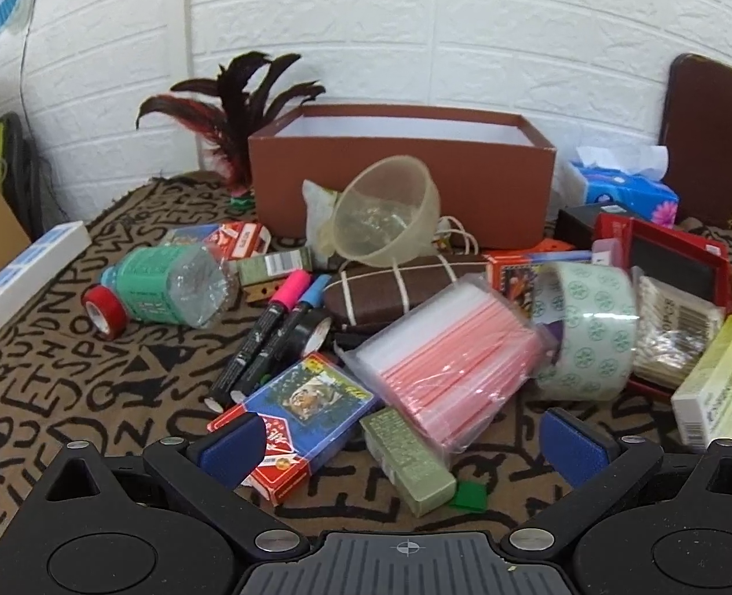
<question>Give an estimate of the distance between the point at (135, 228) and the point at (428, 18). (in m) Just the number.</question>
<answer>0.426</answer>
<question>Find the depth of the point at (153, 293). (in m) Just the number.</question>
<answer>0.303</answer>
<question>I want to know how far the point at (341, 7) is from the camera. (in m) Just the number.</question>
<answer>0.445</answer>
